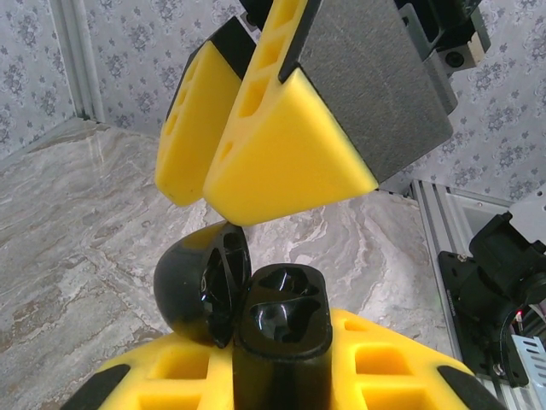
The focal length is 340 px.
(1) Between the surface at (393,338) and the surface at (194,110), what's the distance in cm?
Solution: around 10.3 centimetres
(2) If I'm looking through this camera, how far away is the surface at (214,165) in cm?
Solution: around 8.6 centimetres
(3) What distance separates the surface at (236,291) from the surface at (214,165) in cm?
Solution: around 3.2 centimetres
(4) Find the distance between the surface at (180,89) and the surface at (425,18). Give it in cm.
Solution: around 9.6 centimetres
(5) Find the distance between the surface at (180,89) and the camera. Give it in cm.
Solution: around 14.3 centimetres
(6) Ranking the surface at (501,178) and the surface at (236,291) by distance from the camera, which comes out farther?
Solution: the surface at (501,178)
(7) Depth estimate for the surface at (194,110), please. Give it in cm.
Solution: around 12.8 centimetres
